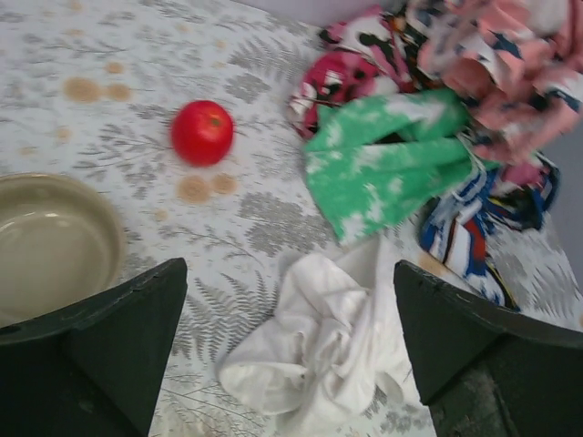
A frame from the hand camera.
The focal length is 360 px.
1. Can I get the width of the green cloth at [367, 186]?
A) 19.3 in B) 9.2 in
B
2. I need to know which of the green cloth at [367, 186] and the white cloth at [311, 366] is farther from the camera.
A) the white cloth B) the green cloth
B
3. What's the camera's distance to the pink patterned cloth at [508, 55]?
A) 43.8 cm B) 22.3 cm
A
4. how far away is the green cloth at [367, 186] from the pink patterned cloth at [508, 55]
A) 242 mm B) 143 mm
A
